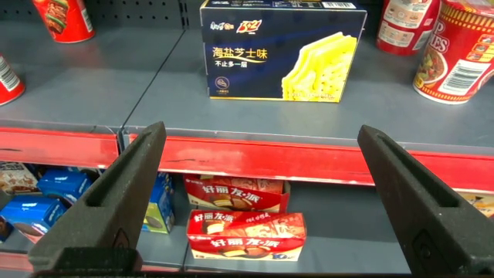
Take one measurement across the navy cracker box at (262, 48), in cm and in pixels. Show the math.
Real size ~ 16.7 cm
Edge pixels: (204, 47), (354, 52)
Size in the image = sqrt((354 - 204)**2 + (52 - 47)**2) = 150 px
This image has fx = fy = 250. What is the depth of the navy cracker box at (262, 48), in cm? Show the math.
Depth = focal length * real size / size in the image = 250 * 16.7 / 150 = 27.8 cm
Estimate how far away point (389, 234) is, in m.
0.612
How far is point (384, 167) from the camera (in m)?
0.101
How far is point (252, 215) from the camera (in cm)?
52.8
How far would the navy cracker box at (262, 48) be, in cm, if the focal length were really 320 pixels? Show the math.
Depth = focal length * real size / size in the image = 320 * 16.7 / 150 = 35.6 cm
